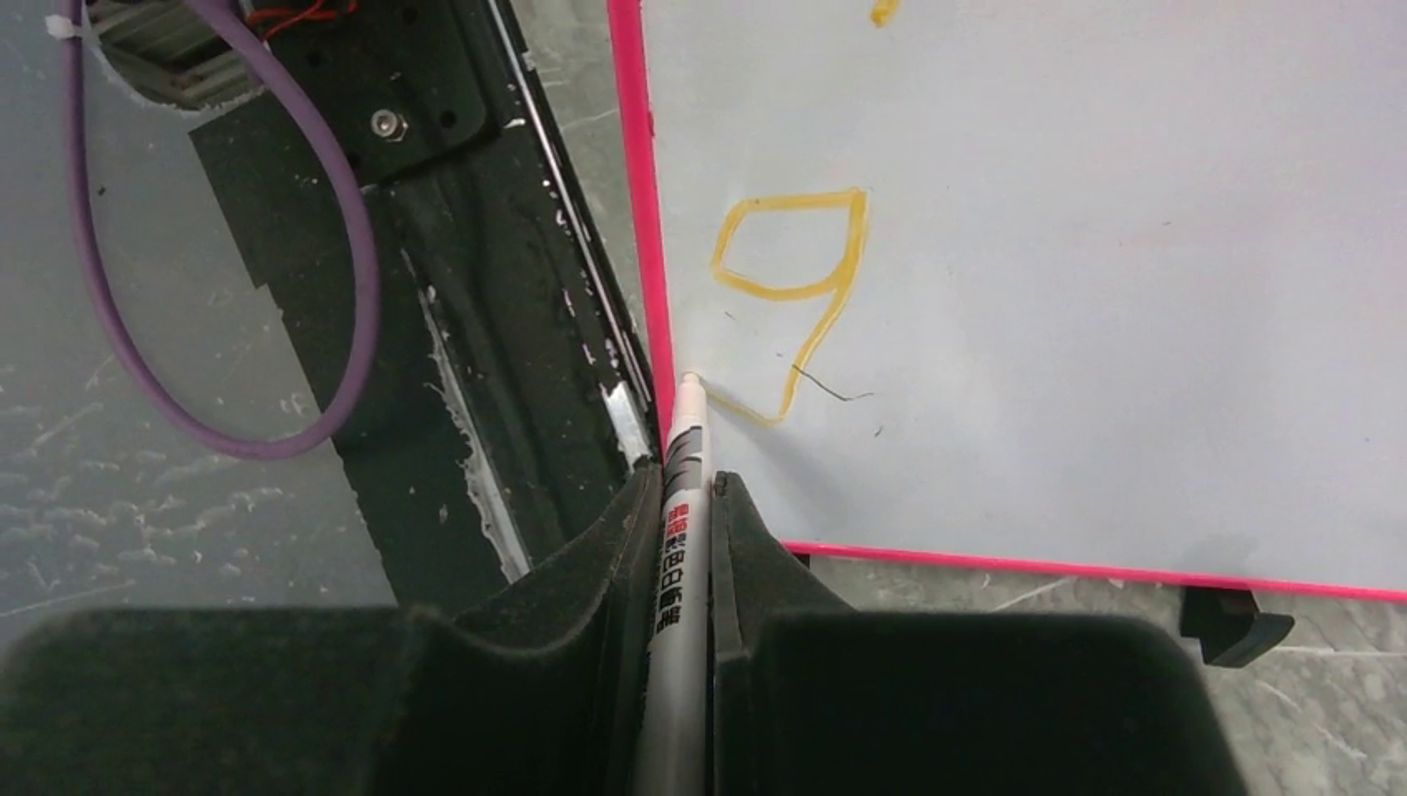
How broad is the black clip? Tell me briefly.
The black clip measures 3.5 centimetres across.
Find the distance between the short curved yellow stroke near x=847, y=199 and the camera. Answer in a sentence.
Seen from the camera, the short curved yellow stroke near x=847, y=199 lies at a depth of 14.1 centimetres.
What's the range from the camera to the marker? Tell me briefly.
The depth of the marker is 9.0 centimetres.
